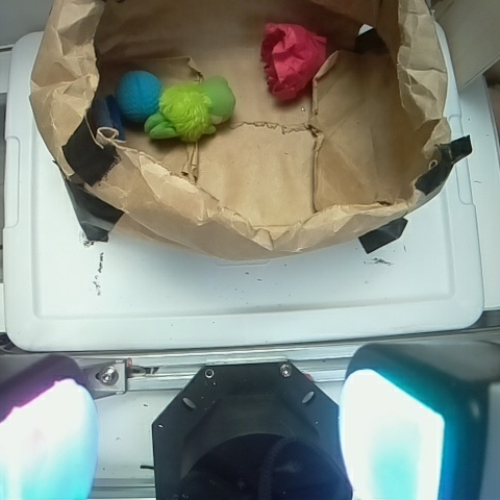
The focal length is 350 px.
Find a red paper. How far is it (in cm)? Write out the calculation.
Pixel: (290, 58)
Endpoints: (294, 24), (294, 99)
Size in pixels = 99 - 24 = 75 px
Real size: about 5.7 cm
Distance = focal length * real size / size in pixels = 350 * 5.7 / 75 = 26.6 cm
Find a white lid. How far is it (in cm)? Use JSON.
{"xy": [242, 292], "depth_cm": 28.9}
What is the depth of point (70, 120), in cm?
18.0
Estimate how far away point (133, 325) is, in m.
0.290
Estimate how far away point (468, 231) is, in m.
0.285
